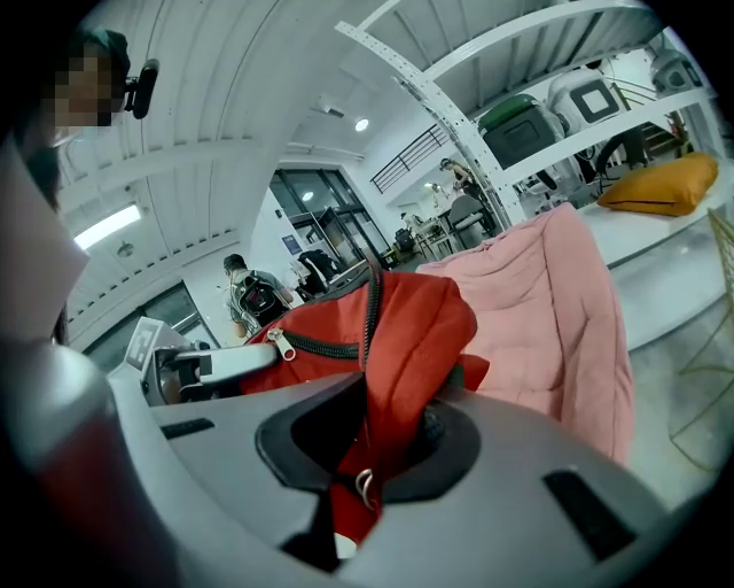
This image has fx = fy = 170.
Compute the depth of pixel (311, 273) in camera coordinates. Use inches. 124 inches, roughly.
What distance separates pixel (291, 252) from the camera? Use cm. Depth: 327 centimetres.
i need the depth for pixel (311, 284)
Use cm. 310 centimetres, roughly.
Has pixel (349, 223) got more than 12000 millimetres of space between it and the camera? no
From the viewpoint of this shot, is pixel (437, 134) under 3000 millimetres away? no
